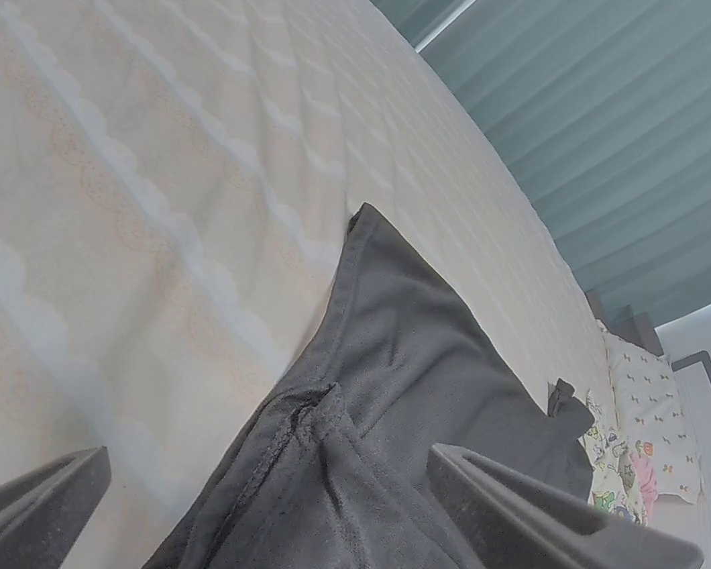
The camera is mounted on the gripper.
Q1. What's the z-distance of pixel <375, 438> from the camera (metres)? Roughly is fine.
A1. Close to 0.19 metres.

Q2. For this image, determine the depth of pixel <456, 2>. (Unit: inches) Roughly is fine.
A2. It's about 47 inches away.

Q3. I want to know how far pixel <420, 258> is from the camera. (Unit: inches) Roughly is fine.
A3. Looks like 11 inches.

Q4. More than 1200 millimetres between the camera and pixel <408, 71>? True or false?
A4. False

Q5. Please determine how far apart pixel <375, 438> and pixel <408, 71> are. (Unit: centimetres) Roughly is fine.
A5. Estimated: 83 centimetres.

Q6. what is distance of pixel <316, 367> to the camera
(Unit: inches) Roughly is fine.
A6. 7 inches or so.

